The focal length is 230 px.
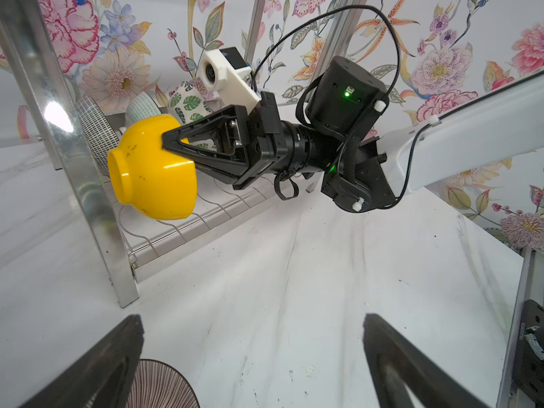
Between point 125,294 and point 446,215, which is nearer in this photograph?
point 125,294

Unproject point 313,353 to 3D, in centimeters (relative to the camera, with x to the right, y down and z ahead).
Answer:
(5.0, 17.6, 29.8)

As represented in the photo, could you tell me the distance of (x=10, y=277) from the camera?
24.2cm

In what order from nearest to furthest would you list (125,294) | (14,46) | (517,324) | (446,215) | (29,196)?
(14,46) → (125,294) → (29,196) → (517,324) → (446,215)

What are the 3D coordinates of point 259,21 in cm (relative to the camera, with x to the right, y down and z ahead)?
(-2.7, -33.9, 44.5)

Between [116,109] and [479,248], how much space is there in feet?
2.82

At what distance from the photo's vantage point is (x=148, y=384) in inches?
7.84

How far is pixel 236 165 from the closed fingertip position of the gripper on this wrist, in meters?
0.15

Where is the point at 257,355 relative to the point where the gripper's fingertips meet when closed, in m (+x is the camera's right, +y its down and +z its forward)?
(-0.010, 0.119, 0.182)

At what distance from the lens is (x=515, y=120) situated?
0.705 ft

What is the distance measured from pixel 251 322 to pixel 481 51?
751 millimetres

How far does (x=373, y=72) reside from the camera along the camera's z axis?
736 mm

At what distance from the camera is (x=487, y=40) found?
0.56 m

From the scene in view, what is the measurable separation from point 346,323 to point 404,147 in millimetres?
233

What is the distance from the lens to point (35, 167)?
34.1cm

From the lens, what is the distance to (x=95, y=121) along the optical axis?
266 millimetres

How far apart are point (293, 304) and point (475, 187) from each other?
61.2cm

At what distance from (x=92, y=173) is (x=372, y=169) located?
0.27 metres

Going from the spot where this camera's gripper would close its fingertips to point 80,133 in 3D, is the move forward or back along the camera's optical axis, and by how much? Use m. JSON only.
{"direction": "forward", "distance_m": 0.054}

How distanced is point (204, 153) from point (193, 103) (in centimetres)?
18.8

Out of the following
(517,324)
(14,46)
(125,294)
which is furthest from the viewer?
(517,324)

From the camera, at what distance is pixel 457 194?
0.68 meters

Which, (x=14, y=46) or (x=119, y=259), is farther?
(x=119, y=259)

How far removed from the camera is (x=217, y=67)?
9.45 inches

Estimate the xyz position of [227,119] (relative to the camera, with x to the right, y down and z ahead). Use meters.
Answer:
(-0.046, -0.080, 0.229)

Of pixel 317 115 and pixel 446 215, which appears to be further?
pixel 446 215

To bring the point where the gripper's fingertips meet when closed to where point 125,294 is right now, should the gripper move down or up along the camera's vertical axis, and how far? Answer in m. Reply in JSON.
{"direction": "down", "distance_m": 0.046}
